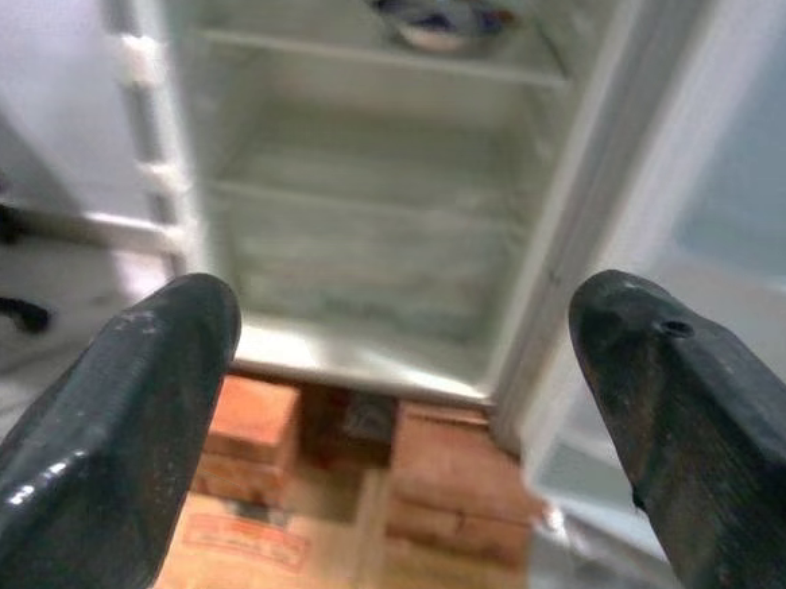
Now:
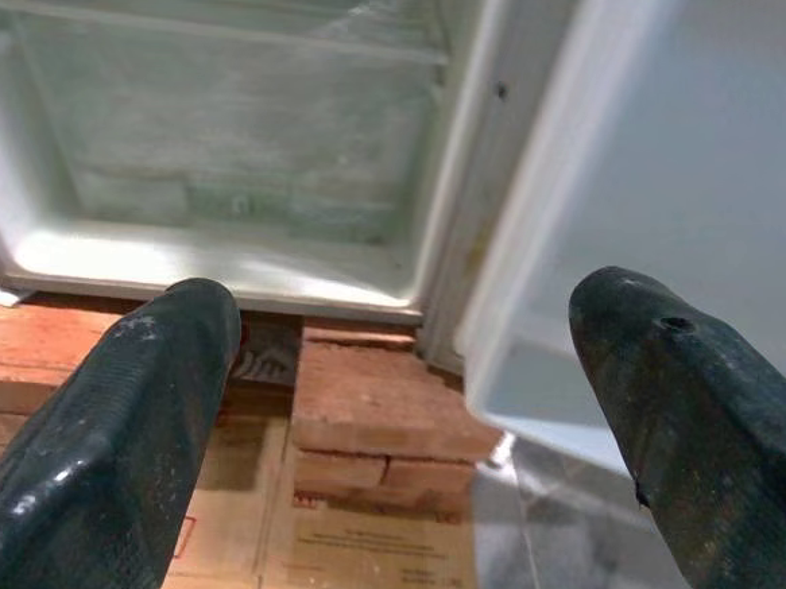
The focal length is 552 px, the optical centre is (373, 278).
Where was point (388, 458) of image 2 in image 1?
[463, 514]
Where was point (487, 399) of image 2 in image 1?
[542, 479]
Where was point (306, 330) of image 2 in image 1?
[406, 408]
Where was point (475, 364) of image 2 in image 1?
[533, 453]
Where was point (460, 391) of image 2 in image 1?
[521, 469]
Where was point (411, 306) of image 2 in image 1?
[488, 398]
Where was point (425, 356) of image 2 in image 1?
[496, 439]
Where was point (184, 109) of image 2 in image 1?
[331, 248]
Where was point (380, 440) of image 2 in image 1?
[457, 498]
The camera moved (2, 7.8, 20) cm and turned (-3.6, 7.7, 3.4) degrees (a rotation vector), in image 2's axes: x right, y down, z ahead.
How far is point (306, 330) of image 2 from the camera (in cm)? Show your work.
Match in image 1: (406, 408)
Lens distortion: small
Corrected for the turn = (406, 408) rotated by (3.6, -7.7, -3.4) degrees = (338, 372)
Disparity in y = 372 - 330 = 42 px
Pixels from centre = 372 - 278 = 94 px
Depth = (focal length · move down - pixels from centre · move ahead) / disparity = (552 · 7.8 - 94 · 20) / 42 = (4305.6 - 1880) / 42 = 2425.6 / 42 = 57.8 cm
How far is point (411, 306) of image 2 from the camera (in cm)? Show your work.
Match in image 1: (488, 398)
Lens distortion: small
Corrected for the turn = (488, 398) rotated by (3.6, -7.7, -3.4) degrees = (417, 356)
Disparity in y = 356 - 306 = 50 px
Pixels from centre = 356 - 278 = 78 px
Depth = (focal length · move down - pixels from centre · move ahead) / disparity = (552 · 7.8 - 78 · 20) / 50 = (4305.6 - 1560) / 50 = 2745.6 / 50 = 54.9 cm
